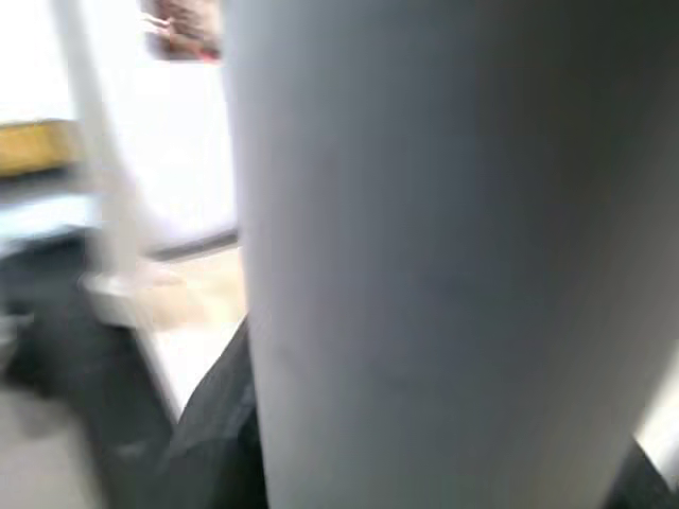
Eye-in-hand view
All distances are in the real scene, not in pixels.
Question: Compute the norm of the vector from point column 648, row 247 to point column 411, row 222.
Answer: 0.027m.

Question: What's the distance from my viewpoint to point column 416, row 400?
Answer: 0.055m.

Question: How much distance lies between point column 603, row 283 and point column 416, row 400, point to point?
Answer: 0.026m.

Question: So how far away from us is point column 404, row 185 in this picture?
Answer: 0.044m.

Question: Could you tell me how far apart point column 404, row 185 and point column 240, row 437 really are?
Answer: 0.045m.

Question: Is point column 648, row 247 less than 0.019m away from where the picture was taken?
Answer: No.

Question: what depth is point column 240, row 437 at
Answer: 0.064m.

